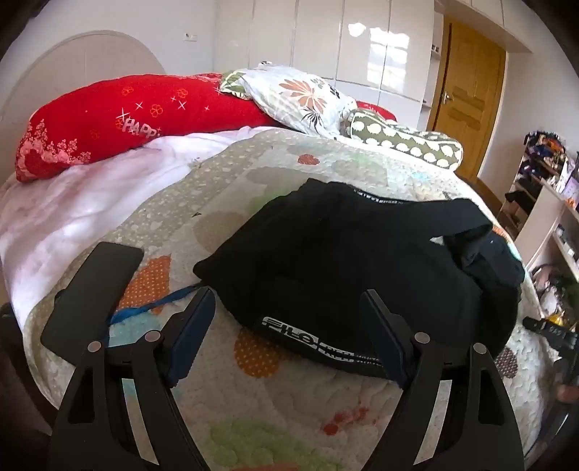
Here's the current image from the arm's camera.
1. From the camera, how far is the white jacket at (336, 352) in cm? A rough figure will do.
I can't answer that: there isn't a white jacket in the photo.
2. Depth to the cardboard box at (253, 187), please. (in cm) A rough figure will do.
I can't find the cardboard box in this picture.
3. Point to the quilted bedspread, then give the depth in cm.
(253, 174), 39 cm
4. At which pixel can you see a floral pillow, and how far away, in cm?
(303, 97), 61 cm
